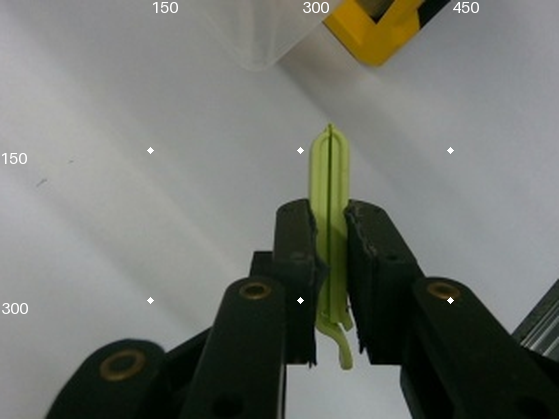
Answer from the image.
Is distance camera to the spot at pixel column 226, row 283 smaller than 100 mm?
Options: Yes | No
No
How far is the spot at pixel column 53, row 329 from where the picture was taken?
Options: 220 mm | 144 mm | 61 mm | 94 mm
220 mm
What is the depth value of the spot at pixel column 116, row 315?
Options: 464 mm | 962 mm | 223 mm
223 mm
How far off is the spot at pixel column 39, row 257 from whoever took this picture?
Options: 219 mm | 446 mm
219 mm
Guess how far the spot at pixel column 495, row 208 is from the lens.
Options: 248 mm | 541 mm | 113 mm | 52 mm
248 mm
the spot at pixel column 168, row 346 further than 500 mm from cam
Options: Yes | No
No
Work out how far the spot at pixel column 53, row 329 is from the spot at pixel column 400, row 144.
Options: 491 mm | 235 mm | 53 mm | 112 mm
235 mm
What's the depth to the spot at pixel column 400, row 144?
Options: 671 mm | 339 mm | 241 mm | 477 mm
241 mm
